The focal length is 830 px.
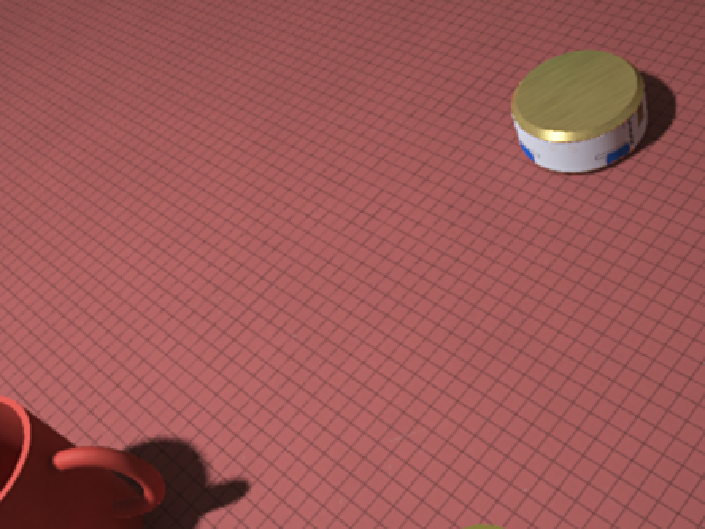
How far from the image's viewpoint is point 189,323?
21.89 inches

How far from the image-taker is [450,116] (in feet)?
1.956

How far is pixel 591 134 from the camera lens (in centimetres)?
49.1

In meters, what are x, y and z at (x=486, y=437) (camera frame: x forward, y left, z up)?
(0.426, -0.070, -0.090)

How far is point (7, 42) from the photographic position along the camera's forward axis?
0.893 metres

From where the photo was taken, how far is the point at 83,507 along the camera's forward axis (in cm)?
42.9

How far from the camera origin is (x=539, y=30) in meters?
0.623

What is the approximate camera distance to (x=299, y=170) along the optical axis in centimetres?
61.5

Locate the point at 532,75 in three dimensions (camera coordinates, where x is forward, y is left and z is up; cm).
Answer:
(53.9, -11.8, 12.4)

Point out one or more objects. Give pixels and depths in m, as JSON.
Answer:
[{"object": "can", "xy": [580, 111], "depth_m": 0.503}, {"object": "mug", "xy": [38, 515], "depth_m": 0.407}]

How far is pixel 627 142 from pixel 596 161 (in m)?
0.023

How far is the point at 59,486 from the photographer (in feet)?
1.365
